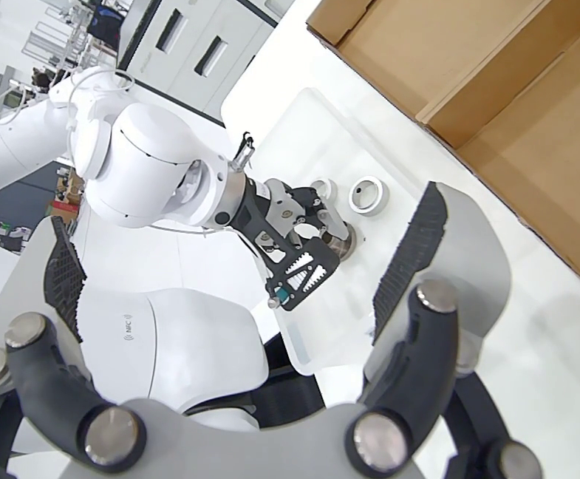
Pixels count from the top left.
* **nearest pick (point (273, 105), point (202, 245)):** Point (273, 105)
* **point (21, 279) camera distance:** 87 mm
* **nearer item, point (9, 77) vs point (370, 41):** Point (370, 41)
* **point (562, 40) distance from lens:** 323 mm
